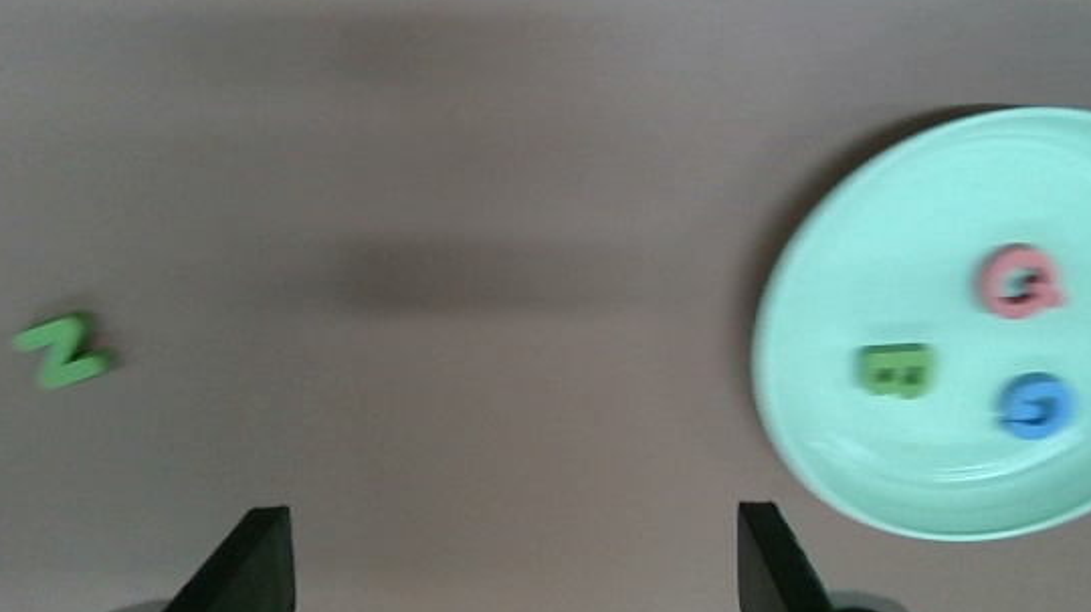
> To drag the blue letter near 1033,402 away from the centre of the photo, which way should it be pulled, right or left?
right
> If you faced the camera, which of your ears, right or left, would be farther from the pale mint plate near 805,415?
right
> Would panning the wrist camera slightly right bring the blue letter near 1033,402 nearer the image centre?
yes
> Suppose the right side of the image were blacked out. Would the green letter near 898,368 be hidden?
yes
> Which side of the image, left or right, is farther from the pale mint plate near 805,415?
left
